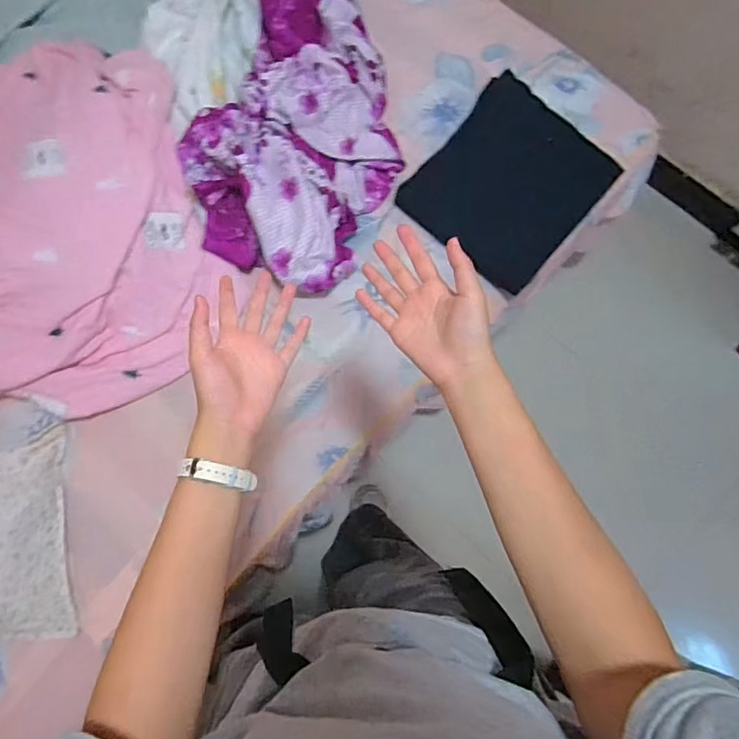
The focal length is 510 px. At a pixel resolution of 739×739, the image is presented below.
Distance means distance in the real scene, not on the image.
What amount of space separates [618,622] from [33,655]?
2.989 ft

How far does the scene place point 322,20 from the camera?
39.82 inches

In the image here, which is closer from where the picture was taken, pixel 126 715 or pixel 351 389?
pixel 126 715

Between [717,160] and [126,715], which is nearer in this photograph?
[126,715]

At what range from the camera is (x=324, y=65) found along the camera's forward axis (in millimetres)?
990

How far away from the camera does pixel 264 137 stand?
0.913m

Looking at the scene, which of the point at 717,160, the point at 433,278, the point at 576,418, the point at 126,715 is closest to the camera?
the point at 126,715

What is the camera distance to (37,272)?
2.659ft

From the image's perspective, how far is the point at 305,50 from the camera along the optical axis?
3.193 ft

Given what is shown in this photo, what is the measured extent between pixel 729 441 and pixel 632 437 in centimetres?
25.0

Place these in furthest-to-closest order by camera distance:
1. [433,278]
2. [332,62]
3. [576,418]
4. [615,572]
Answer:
1. [576,418]
2. [332,62]
3. [433,278]
4. [615,572]

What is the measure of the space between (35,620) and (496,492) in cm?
83.6

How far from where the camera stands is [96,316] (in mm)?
851

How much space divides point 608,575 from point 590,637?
0.135 ft

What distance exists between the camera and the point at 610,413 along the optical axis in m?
1.805

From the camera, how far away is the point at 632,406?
5.708ft

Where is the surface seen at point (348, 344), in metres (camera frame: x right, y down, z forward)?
(-0.052, -0.053, 0.987)

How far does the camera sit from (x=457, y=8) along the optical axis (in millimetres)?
1176

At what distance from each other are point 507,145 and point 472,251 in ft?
0.741

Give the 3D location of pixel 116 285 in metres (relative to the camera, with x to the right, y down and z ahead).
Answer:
(-0.466, -0.157, 0.855)

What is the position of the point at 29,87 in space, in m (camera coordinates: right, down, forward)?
(-0.696, -0.581, 0.908)

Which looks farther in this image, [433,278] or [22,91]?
[22,91]

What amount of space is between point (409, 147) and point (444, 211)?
6.35 inches
